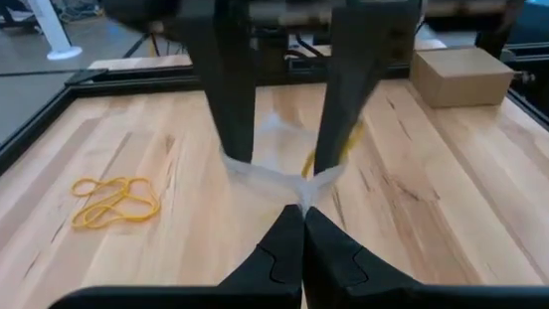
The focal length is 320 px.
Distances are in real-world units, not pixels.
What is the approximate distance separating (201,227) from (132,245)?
0.226 feet

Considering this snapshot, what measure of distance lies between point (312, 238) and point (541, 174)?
404 millimetres

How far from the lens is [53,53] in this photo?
9.641ft

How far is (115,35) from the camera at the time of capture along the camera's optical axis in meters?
3.255

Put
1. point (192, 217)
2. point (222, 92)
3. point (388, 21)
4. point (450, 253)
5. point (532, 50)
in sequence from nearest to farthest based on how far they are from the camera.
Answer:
1. point (388, 21)
2. point (222, 92)
3. point (450, 253)
4. point (192, 217)
5. point (532, 50)

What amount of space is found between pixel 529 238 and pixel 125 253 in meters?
0.382

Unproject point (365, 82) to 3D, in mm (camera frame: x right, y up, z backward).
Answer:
(36, 29, -130)

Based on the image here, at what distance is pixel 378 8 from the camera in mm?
122

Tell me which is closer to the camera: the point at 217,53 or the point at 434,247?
the point at 217,53

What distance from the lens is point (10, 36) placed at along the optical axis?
3466 millimetres

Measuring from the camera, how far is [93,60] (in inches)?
108.07

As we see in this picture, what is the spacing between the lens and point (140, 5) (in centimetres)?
13.5

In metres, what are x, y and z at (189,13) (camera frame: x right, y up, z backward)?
(-0.036, 0.059, -0.137)

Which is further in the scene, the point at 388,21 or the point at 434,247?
the point at 434,247

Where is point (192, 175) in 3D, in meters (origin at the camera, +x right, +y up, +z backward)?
(-0.101, -0.026, -0.394)

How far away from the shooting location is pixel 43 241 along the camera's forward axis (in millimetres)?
324

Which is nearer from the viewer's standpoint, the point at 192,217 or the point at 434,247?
the point at 434,247

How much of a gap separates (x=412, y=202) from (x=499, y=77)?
10.19 inches

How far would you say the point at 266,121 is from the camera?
482 millimetres

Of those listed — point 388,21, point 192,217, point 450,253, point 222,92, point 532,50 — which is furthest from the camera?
point 532,50

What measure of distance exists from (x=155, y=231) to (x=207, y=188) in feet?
0.251

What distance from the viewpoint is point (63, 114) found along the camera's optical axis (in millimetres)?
537

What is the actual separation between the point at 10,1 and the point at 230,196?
4.371 metres
